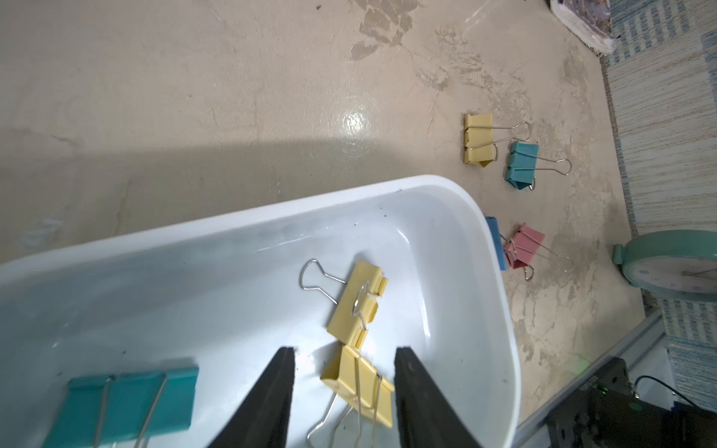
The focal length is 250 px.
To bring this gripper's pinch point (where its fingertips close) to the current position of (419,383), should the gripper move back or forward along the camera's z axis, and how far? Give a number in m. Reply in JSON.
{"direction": "back", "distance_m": 0.022}

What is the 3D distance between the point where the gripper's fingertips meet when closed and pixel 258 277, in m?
0.081

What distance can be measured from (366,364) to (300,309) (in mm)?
58

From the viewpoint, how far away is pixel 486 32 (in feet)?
1.022

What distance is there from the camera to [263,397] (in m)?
0.065

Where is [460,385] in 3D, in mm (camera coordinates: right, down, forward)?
(82, 114, 181)

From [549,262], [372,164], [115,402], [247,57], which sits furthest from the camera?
[549,262]

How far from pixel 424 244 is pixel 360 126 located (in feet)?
0.349

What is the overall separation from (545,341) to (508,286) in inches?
3.69

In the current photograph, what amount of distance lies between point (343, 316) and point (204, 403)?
8.8 centimetres

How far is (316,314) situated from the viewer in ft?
0.552

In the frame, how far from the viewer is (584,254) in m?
0.369

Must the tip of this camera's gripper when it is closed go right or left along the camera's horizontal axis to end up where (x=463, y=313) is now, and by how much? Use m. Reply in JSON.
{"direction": "right", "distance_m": 0.083}

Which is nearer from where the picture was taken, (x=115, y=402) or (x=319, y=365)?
(x=115, y=402)

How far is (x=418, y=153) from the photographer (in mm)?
242

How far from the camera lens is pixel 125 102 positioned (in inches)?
5.72

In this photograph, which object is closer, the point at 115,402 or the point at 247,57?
the point at 115,402

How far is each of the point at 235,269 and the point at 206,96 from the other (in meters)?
0.108

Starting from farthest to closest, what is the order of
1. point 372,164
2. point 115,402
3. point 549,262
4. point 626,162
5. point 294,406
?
point 626,162, point 549,262, point 372,164, point 115,402, point 294,406

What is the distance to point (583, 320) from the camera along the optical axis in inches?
13.74

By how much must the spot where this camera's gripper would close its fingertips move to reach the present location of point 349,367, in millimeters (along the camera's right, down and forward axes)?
(2, 41, 68)

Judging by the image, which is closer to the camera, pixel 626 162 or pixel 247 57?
pixel 247 57

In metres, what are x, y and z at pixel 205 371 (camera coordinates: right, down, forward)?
(-0.077, 0.079, 0.138)

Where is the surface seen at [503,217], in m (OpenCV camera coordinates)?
(0.184, 0.000, 0.292)

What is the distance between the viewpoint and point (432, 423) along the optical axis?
0.208 ft

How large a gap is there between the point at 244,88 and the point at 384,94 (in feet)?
0.397

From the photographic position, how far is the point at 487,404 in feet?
0.532
